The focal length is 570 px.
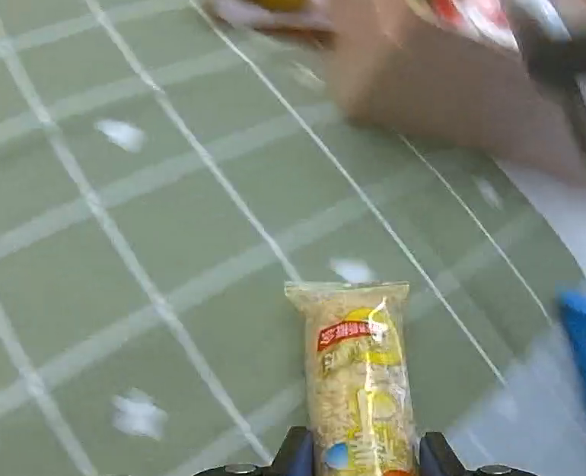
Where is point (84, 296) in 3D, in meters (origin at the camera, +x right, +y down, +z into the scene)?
(-0.068, 0.018, 0.176)

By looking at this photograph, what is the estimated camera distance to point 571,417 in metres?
0.222

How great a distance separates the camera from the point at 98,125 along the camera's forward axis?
8.40 inches

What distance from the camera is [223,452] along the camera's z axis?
0.166m

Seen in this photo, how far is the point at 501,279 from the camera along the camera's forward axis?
0.247 m

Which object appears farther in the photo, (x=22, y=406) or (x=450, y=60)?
(x=450, y=60)

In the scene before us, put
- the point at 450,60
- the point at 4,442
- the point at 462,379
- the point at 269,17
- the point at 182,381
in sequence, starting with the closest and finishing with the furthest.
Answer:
1. the point at 4,442
2. the point at 182,381
3. the point at 462,379
4. the point at 450,60
5. the point at 269,17

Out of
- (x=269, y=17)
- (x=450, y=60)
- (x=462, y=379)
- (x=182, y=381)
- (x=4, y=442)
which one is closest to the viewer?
(x=4, y=442)

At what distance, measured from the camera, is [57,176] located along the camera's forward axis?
0.195 metres

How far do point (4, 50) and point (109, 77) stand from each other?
0.168 feet

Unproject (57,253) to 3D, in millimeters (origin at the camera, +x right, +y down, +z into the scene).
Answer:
(-79, 3, 180)

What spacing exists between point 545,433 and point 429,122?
0.154 metres

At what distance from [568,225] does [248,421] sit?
0.213m

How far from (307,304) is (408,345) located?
48 millimetres

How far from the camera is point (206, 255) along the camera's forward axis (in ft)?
0.657

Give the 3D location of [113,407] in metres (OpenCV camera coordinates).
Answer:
(-0.055, 0.050, 0.161)

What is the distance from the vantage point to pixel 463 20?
0.306 meters

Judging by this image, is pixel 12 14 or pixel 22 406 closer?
pixel 22 406

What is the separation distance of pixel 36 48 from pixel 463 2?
0.247m

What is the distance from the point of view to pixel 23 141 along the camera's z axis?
0.646 ft

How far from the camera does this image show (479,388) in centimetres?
21.2

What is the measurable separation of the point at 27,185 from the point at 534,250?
230 mm

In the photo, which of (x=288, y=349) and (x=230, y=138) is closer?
(x=288, y=349)
